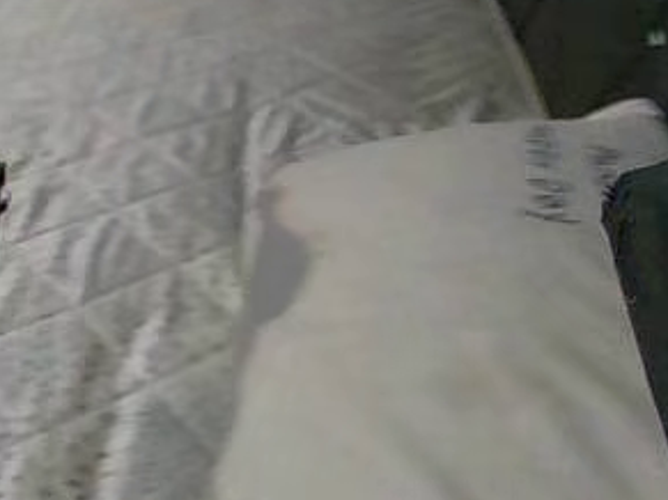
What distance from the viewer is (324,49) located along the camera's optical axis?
3.731ft

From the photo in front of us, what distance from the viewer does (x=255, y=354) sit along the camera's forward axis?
539 millimetres

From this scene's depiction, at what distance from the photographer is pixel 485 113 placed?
1.033 meters

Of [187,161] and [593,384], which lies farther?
[187,161]

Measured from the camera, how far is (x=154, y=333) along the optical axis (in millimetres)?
709

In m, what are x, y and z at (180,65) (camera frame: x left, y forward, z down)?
(0.180, 1.073, -0.215)

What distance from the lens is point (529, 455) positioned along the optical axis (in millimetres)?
423

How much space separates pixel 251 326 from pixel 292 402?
106 mm

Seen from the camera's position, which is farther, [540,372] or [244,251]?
[244,251]

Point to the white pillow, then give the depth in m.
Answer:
(485, 358), 0.468 m

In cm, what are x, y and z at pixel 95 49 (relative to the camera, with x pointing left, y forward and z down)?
(28.7, 109.0, -24.0)

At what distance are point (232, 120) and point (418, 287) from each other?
0.509 metres

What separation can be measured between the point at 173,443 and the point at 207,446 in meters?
0.023

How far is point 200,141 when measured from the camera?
3.084 feet

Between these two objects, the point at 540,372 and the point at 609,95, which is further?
the point at 609,95

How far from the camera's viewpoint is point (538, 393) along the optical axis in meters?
0.448

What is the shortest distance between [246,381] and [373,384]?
89 millimetres

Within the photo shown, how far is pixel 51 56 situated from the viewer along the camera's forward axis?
42.07 inches
